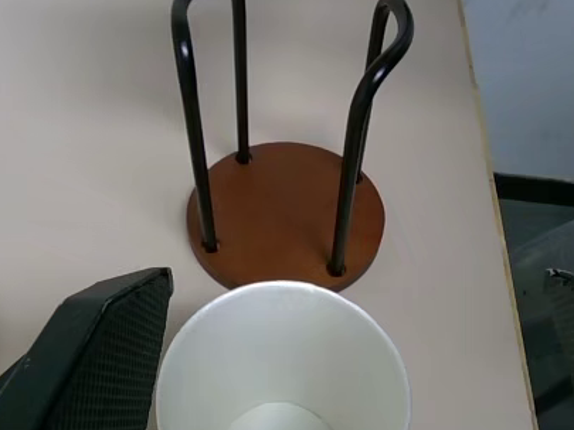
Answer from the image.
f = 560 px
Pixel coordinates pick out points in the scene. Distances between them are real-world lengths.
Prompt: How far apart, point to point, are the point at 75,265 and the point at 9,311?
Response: Approx. 0.037 m.

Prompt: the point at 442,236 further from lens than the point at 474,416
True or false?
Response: True.

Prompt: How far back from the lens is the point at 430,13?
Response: Approx. 0.426 m.

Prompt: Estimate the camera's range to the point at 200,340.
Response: Approx. 0.176 m.

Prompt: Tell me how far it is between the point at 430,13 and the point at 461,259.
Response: Approx. 0.223 m.

